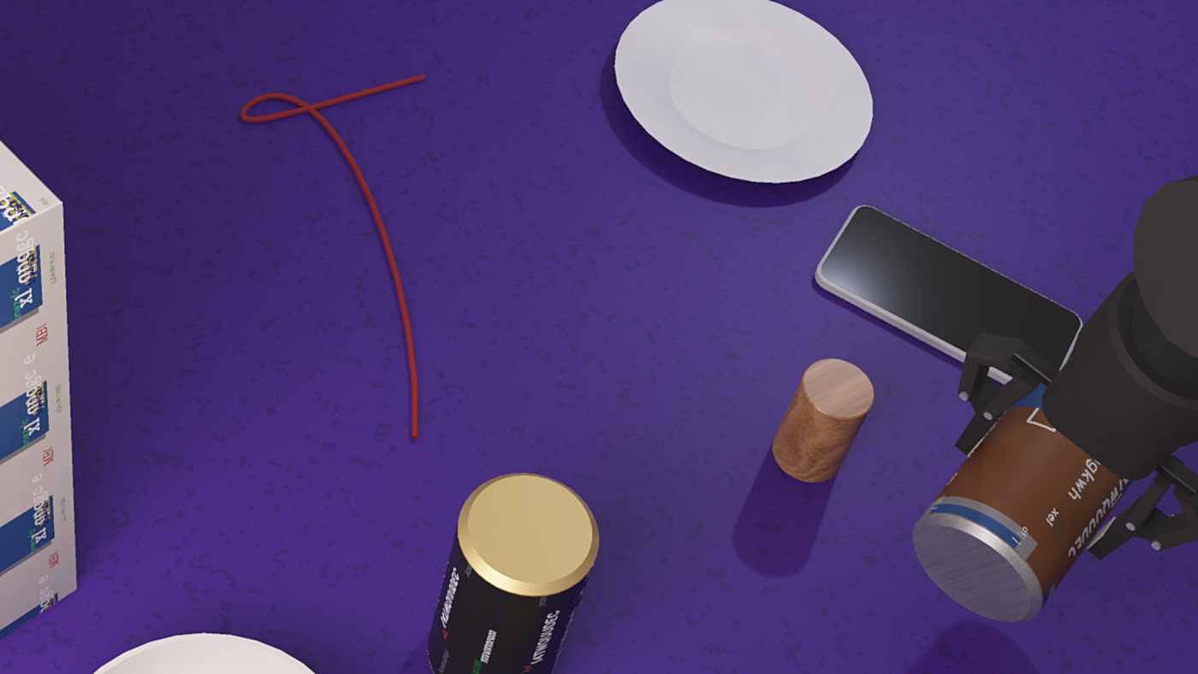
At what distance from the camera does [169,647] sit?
893mm

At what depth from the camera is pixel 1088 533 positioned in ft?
3.162

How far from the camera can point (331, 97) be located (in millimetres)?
1195

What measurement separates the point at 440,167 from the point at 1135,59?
52.4cm

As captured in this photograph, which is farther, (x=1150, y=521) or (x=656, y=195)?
(x=656, y=195)

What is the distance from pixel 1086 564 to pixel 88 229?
597mm

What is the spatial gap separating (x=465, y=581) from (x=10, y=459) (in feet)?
0.684

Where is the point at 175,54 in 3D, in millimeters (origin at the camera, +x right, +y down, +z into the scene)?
(-262, -175, 1191)

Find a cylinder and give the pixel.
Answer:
(822, 420)

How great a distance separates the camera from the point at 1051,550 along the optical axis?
0.941 m

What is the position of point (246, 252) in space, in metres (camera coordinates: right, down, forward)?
(-0.203, -0.048, 1.107)

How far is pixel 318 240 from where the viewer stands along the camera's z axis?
3.684 ft

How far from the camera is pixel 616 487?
1.057 metres

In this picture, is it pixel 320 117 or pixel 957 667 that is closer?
pixel 957 667

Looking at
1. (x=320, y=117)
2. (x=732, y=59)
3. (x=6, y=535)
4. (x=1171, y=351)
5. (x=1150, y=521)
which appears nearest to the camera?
(x=1171, y=351)

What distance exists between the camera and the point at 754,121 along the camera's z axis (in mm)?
1248

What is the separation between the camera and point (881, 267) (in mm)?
1185

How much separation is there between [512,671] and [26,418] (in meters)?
0.261

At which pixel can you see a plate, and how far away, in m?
[744, 88], 1.266 m
